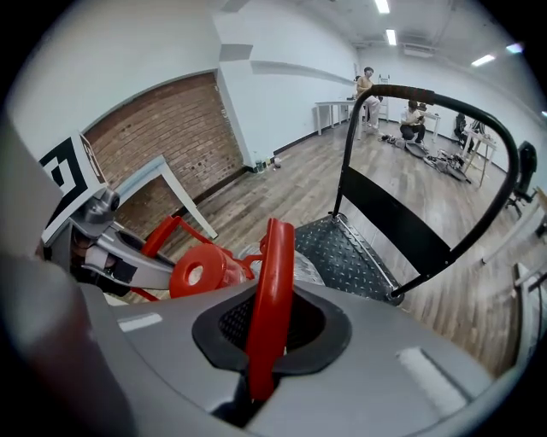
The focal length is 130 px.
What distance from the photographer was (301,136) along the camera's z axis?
229.4 centimetres

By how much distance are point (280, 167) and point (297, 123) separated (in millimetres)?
1194

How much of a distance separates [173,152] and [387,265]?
2061mm

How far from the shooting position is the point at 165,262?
0.122 m

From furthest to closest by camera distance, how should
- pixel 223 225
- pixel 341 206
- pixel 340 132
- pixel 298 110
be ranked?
pixel 340 132
pixel 298 110
pixel 223 225
pixel 341 206

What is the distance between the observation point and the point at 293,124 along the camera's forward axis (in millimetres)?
2019

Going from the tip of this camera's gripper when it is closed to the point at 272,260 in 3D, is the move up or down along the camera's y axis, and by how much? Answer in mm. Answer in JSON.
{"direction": "up", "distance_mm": 27}

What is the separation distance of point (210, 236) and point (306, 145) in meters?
2.191

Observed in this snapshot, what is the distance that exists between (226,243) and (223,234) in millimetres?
111

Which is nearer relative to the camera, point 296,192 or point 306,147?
point 296,192

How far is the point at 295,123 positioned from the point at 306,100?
0.605 m

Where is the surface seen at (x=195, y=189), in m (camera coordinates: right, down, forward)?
(-0.985, -0.320, 1.400)

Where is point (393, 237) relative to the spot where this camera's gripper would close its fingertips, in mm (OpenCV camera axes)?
(387, 17, 218)

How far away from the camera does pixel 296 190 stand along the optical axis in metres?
1.266

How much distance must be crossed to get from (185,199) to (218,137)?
1.040 metres

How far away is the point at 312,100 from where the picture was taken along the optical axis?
2.052m

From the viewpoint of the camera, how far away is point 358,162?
56.66 inches

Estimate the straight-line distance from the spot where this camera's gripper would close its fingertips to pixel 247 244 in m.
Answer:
0.866

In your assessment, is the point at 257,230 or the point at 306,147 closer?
the point at 257,230

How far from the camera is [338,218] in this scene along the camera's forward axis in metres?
0.671

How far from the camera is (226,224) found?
1.133 m

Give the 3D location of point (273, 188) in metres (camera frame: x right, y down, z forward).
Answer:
(-0.030, -0.306, 1.380)

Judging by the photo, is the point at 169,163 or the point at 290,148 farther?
the point at 290,148

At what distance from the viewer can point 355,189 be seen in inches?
18.06

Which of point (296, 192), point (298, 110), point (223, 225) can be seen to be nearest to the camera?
point (223, 225)

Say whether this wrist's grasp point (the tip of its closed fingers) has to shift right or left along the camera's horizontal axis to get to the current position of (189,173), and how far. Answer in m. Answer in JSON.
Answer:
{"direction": "left", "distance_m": 0.990}

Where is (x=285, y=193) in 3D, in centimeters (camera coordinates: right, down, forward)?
(10.1, -22.9, 126.9)
